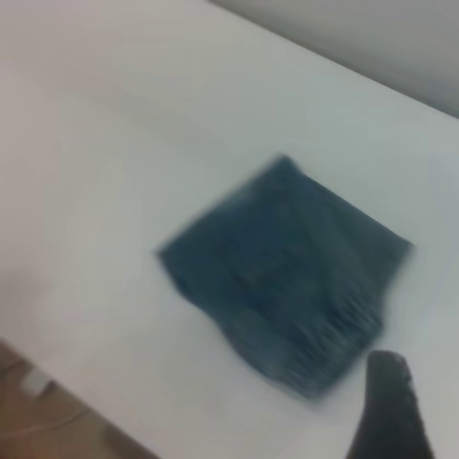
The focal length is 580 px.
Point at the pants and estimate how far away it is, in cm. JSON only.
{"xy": [287, 273], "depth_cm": 67.6}
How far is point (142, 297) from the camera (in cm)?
67.1
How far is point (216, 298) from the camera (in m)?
0.642
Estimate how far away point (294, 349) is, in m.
0.606
